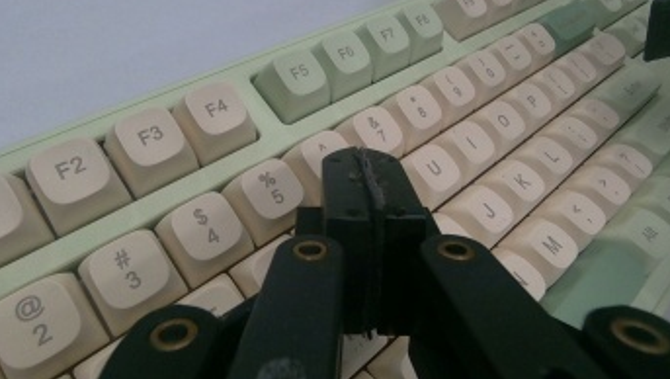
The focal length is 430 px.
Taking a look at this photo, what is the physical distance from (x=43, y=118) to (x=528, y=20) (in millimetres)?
195

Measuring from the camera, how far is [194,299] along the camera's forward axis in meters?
0.092

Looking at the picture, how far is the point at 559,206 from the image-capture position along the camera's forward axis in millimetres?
137

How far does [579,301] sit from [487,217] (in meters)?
0.034

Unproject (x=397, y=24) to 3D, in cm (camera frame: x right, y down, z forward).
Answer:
(2.1, -5.7, 14.6)

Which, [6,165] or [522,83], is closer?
[6,165]

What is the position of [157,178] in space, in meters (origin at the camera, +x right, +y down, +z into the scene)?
(-0.044, -0.003, 0.102)

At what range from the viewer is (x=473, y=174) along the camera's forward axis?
0.444 feet

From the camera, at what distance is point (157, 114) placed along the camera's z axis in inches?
4.06

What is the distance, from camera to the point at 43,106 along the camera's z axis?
14.0cm

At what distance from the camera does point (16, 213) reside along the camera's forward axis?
0.085 metres

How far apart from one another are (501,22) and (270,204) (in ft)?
0.445

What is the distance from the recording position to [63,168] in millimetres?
91

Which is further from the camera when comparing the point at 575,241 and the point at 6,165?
the point at 575,241

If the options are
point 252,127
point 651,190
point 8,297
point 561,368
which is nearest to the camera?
point 561,368

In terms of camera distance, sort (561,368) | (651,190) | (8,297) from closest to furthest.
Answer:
1. (561,368)
2. (8,297)
3. (651,190)

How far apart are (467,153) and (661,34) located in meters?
0.089

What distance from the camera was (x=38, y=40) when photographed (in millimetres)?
152

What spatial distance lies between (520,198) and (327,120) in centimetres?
6.4

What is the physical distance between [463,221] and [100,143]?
0.100 meters

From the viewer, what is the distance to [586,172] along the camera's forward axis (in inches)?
5.88

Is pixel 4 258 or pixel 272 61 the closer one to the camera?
pixel 4 258

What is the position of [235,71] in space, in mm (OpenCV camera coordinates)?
(-31, -36, 128)
